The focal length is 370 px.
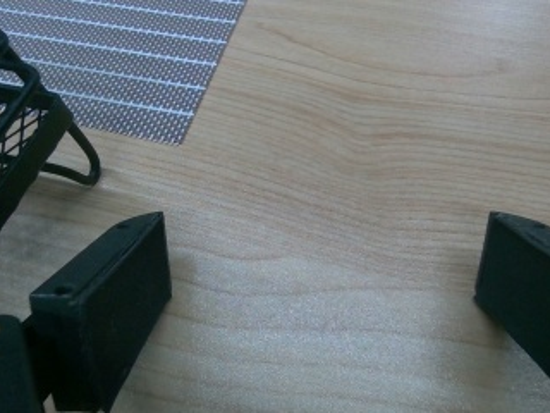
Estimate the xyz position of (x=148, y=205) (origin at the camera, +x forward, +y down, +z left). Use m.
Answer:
(0.116, 0.000, 0.038)

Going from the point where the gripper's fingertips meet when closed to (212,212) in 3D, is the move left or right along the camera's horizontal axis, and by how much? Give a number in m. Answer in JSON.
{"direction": "left", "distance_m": 0.033}

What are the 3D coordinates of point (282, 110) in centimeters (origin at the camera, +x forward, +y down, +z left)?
(13.1, -3.3, -0.3)

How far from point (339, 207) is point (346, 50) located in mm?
69

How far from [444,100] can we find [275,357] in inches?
4.08

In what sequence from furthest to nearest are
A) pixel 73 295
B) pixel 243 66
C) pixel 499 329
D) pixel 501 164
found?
pixel 243 66
pixel 501 164
pixel 499 329
pixel 73 295

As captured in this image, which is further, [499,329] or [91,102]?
[91,102]

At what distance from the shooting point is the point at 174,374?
0.093 m

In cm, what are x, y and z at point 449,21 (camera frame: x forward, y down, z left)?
(15.1, -7.7, -7.2)

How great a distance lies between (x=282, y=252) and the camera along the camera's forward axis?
0.349ft

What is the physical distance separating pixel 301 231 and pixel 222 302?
0.030 metres

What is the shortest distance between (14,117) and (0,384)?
5.4 cm

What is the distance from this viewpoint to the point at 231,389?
0.296 feet

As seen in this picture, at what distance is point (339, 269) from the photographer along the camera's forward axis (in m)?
0.103

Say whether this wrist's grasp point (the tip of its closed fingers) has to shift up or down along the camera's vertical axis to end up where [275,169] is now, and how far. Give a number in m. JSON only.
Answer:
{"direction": "up", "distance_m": 0.018}

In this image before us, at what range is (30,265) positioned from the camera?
108 millimetres

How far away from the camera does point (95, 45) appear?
0.493 ft

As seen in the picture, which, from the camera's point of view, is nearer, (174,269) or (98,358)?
(98,358)

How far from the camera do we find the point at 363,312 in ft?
0.320

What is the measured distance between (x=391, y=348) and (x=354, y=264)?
2.4 cm

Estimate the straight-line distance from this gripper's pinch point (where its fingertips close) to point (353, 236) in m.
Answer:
0.010

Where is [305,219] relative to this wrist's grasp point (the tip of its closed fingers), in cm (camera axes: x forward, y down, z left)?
(-0.1, -0.3, 0.5)

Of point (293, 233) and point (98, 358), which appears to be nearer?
point (98, 358)

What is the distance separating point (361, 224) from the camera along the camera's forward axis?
0.359 feet

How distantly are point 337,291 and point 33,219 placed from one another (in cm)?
9.3

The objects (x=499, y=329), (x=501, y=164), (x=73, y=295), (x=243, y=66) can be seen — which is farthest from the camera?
(x=243, y=66)

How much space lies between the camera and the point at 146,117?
0.132 metres
